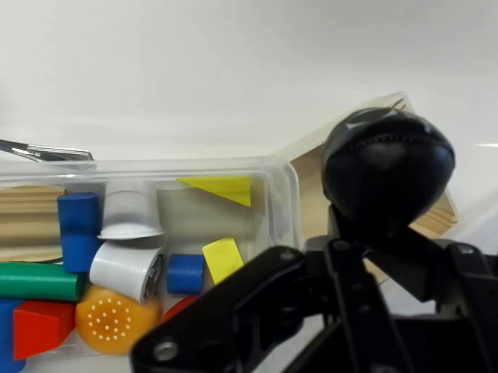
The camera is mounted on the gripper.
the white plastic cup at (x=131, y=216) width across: 39 millimetres
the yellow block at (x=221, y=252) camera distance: 341 millimetres
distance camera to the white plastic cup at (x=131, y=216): 294 millimetres
